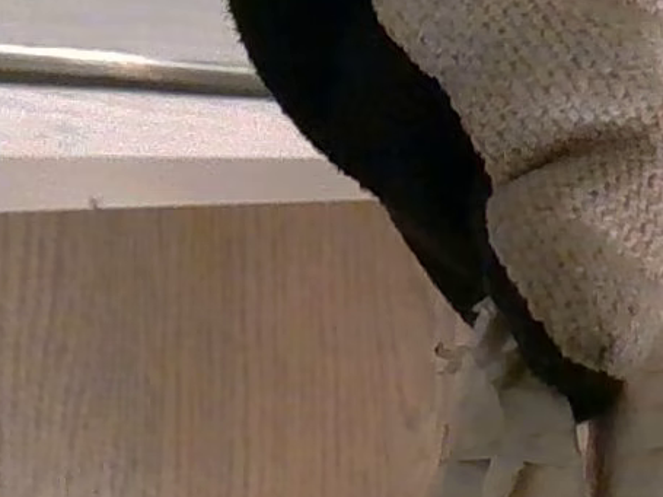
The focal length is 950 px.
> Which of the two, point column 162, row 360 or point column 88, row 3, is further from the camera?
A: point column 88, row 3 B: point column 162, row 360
B
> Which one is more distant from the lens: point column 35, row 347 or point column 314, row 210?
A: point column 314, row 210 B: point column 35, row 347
A
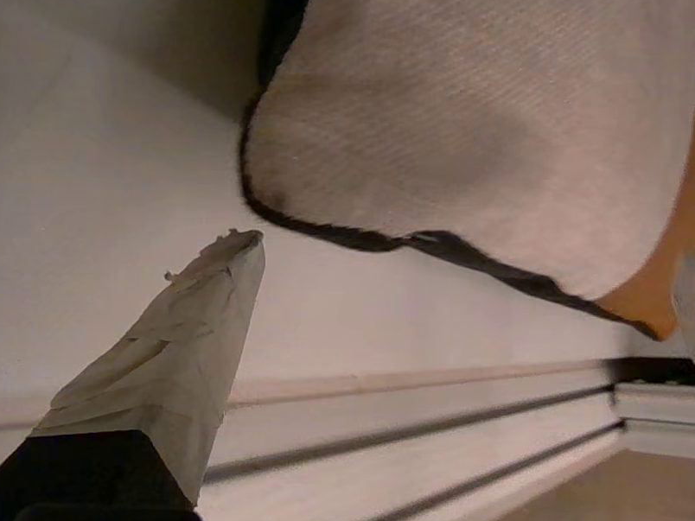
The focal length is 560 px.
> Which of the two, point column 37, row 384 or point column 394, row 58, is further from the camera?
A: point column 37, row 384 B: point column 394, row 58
A
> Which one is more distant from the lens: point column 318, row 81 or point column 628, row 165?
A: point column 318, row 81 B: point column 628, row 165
B
